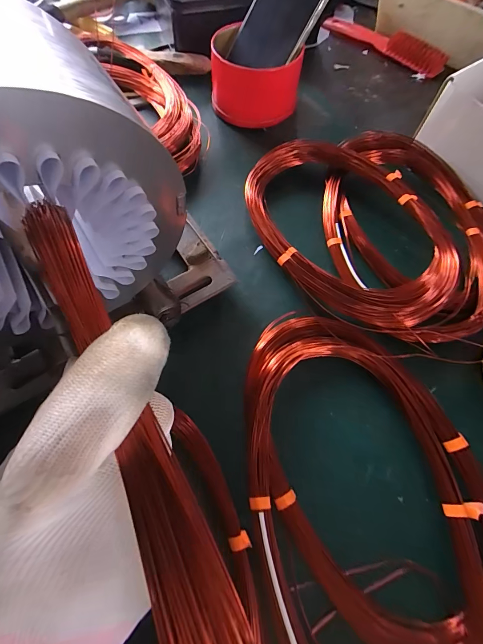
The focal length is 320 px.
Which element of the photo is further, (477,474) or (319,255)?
(319,255)

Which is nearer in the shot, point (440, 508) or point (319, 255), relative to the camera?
point (440, 508)

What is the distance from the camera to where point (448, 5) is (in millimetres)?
379

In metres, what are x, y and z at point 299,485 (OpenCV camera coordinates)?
(0.039, 0.108, 0.231)

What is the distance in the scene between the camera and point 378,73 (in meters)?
0.42

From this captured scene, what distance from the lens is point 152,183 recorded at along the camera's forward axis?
0.15m

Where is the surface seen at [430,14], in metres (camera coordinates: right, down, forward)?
(0.257, -0.421, 0.400)

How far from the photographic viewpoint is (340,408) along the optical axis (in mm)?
251

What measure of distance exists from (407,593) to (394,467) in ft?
0.21

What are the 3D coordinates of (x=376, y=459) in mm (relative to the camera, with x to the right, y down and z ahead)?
(94, 94, 241)

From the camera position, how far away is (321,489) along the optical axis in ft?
0.76

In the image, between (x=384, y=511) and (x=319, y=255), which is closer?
(x=384, y=511)

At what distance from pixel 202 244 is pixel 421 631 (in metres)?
0.28

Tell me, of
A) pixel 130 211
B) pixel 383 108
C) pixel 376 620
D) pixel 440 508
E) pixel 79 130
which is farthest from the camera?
pixel 383 108

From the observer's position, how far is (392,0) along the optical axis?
417 millimetres

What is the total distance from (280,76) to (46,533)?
40.4cm

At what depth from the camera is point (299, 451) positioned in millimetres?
240

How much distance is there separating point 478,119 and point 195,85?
33.0cm

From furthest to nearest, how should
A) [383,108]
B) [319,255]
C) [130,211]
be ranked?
[383,108] > [319,255] > [130,211]

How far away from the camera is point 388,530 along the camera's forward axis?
0.22m

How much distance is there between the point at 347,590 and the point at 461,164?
37.1 cm

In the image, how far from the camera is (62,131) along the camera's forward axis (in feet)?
0.35

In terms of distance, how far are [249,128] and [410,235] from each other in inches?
8.73
